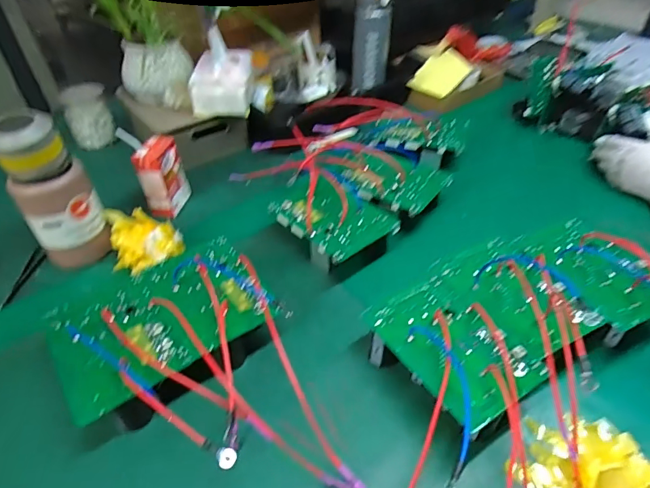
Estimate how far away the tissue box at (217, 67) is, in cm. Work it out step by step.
Edges: (217, 24), (217, 116)
Real size ~ 16.4 cm
Size in pixels = 116 - 24 = 92 px
Focal length ~ 430 px
Depth = focal length * real size / size in pixels = 430 * 16.4 / 92 = 76.7 cm
